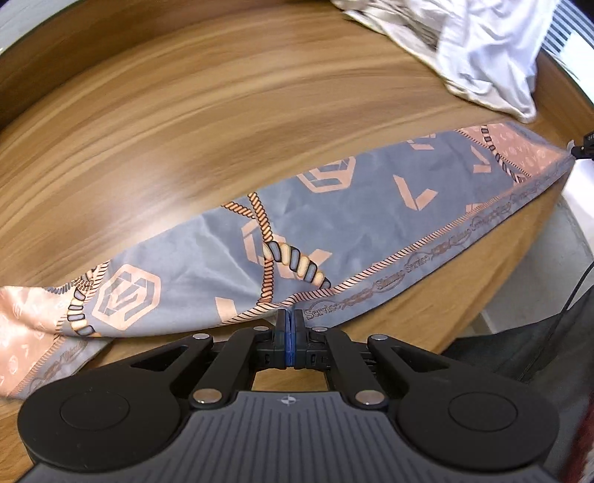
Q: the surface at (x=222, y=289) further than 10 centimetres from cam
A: Yep.
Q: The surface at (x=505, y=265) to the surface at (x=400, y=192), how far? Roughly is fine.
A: 13 centimetres.
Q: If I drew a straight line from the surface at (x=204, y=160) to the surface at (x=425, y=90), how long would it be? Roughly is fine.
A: 31 centimetres.
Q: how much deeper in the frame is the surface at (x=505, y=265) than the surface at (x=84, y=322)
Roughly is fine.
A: 6 centimetres.
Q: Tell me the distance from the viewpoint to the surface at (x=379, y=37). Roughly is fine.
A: 37 centimetres.
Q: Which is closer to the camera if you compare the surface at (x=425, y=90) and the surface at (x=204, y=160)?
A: The surface at (x=204, y=160).
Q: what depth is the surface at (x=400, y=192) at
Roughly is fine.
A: 23 centimetres.
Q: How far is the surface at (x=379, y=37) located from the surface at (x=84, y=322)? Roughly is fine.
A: 56 centimetres.
